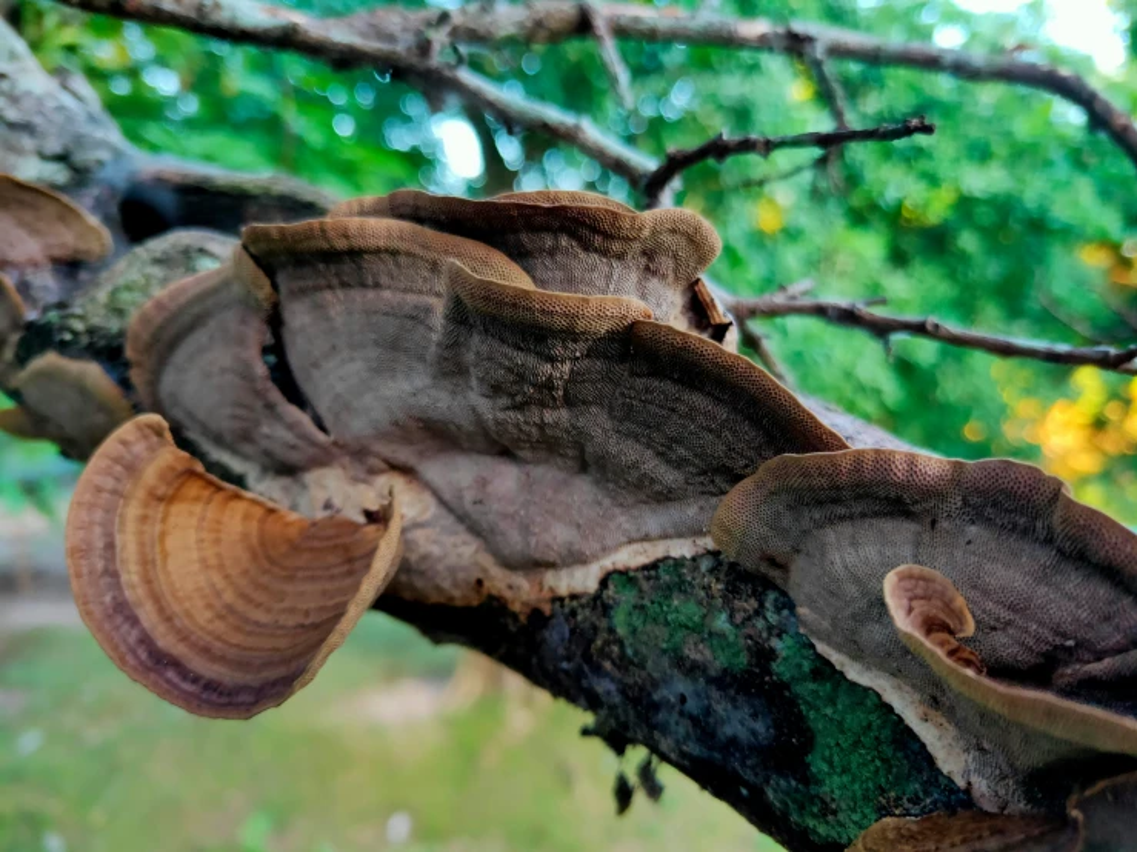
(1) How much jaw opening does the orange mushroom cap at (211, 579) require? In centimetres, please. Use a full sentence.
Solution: Measured across, the orange mushroom cap at (211, 579) comes to 4.6 centimeters.
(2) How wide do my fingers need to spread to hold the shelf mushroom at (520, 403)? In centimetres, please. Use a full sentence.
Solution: The shelf mushroom at (520, 403) is roughly 7.4 centimeters across.
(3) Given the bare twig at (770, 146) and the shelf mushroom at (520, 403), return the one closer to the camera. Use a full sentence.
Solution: Comparing the bare twig at (770, 146) with the shelf mushroom at (520, 403), the nearer to the camera is the shelf mushroom.
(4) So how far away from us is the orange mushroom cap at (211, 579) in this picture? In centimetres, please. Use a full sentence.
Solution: Along the camera's viewing axis, the orange mushroom cap at (211, 579) is 12.6 centimeters out.
